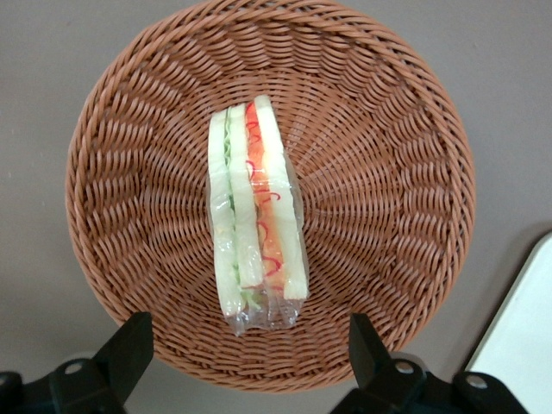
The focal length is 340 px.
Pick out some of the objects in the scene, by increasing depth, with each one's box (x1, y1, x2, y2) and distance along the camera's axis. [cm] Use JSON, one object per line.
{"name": "wrapped sandwich", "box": [208, 96, 308, 335], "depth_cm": 19.0}
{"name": "brown wicker basket", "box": [66, 0, 474, 392], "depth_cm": 26.7}
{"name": "white rectangular board", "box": [467, 234, 552, 414], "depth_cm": 31.5}

